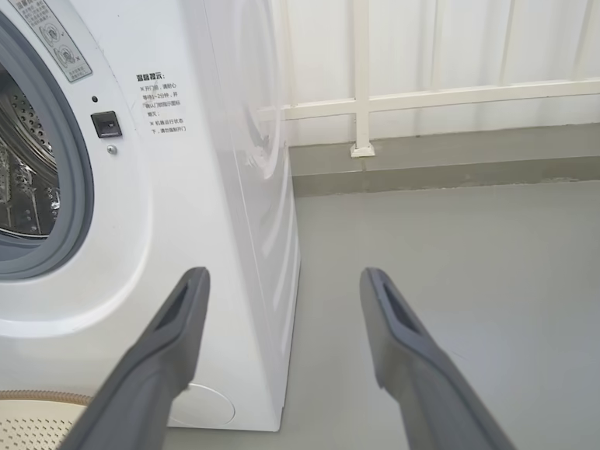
1. Taking depth into account, what's the distance between the point at (x=344, y=235) and the white railing at (x=476, y=95)?
0.514 m
2. Compute the depth of the white railing at (x=476, y=95) in camera coordinates.
1.018 m
3. Work out whether the point at (x=57, y=26) or the point at (x=560, y=116) is the more distant one.
the point at (x=560, y=116)
